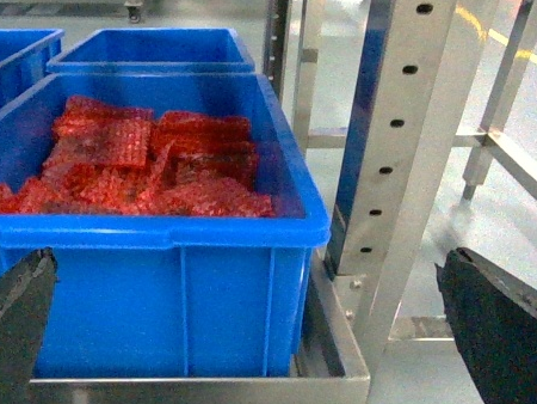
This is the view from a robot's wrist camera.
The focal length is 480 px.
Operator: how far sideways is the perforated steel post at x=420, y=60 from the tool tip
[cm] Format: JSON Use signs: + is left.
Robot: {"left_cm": -16.4}
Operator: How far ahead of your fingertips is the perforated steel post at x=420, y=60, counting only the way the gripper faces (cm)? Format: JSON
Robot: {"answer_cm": 30.0}
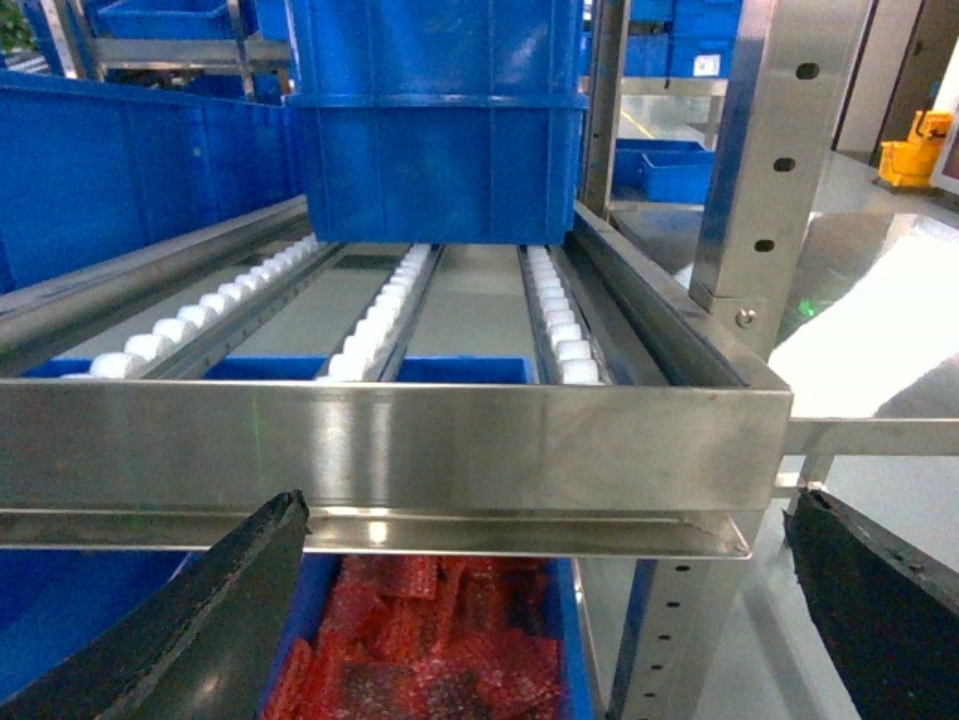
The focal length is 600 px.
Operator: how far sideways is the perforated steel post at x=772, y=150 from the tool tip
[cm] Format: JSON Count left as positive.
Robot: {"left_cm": -14.9}
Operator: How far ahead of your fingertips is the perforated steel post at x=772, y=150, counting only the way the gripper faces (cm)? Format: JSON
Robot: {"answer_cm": 28.7}
